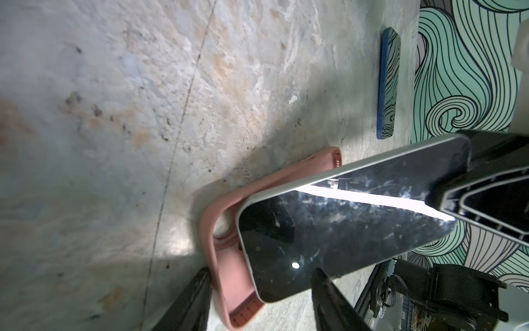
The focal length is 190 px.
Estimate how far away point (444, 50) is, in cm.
48.5
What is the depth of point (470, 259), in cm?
54.3
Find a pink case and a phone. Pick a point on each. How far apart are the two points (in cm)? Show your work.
Pink case: at (237, 302), depth ≈ 11.3 cm
Phone: at (337, 221), depth ≈ 10.8 cm
Offset in the image plane ≈ 7.5 cm
Depth offset = 11.3 − 10.8 = 0.5 cm
Distance = √(offset in the image plane² + depth offset²) = √(7.5² + 0.5²) = 7.5 cm
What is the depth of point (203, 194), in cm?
9.4
